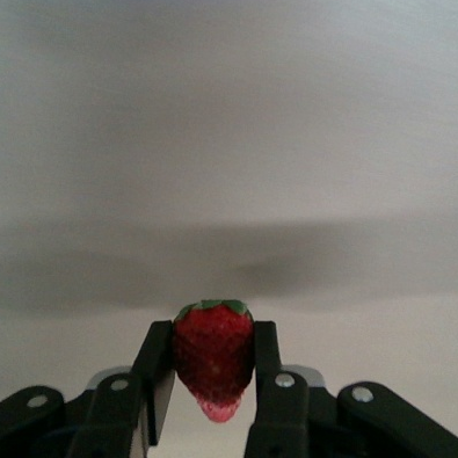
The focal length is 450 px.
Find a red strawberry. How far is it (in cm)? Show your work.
Pixel: (212, 329)
Edge pixels: (213, 300), (213, 420)
Size in pixels = 420 − 300 = 120 px
Real size ≈ 3.9 cm
Distance from the camera = focal length × real size / size in pixels = 450 × 3.9 / 120 = 14.6 cm
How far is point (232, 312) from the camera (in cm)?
15.0
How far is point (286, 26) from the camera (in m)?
0.14
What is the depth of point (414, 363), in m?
0.21
